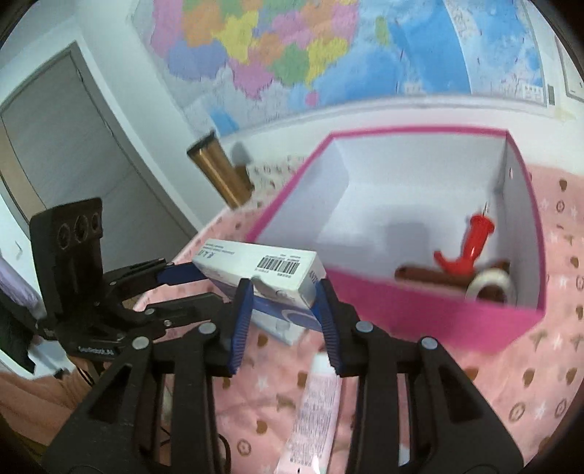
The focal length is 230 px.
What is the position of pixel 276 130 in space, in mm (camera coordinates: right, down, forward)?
(-15, -222, 473)

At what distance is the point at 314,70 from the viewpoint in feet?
1.01

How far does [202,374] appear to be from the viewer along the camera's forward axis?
0.171 ft

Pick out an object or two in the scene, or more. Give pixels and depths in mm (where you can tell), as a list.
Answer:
- pink tube (314, 412): 151 mm
- gold flask (219, 175): 512 mm
- open pink box (401, 310): 152 mm
- pink patterned cloth (529, 383)
- brown stick (430, 273): 202 mm
- tape roll (489, 288)

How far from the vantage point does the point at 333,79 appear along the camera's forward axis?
0.30 m

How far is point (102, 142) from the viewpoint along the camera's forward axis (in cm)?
96.5

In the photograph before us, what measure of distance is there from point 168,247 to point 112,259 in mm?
419

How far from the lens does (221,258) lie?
0.479 feet

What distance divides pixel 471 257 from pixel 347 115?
0.30 meters

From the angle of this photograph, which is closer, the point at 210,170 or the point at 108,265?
the point at 210,170

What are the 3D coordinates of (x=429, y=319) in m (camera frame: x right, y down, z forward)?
(0.113, 0.070, 0.137)

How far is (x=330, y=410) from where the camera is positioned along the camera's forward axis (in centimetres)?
14.9

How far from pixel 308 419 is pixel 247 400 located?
0.09 metres

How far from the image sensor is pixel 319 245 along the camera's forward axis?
33.7cm

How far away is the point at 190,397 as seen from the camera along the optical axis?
0.04 m

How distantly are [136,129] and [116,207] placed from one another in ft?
1.64

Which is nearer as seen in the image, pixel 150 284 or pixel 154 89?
pixel 150 284
